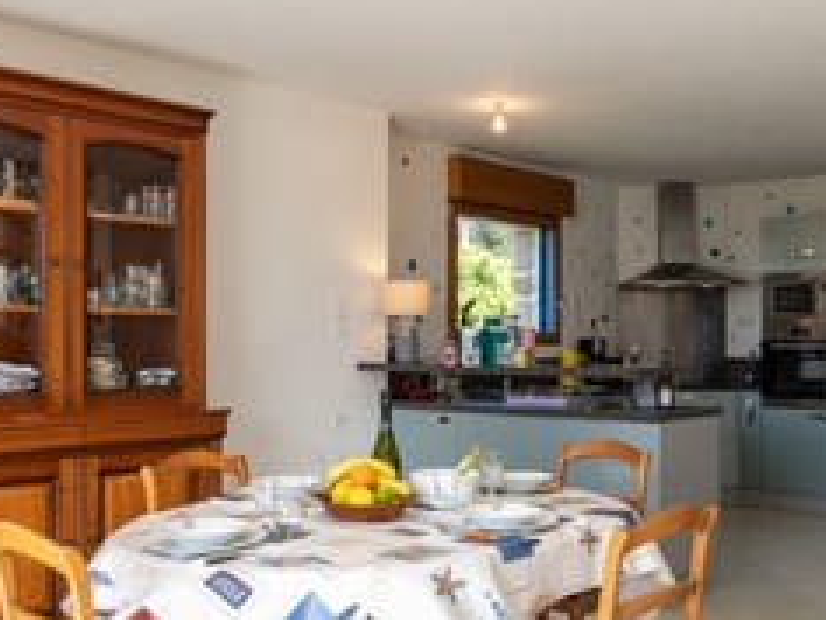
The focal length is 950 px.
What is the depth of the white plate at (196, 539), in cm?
222.5
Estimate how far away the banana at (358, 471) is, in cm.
256.1
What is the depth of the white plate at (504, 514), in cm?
241.4
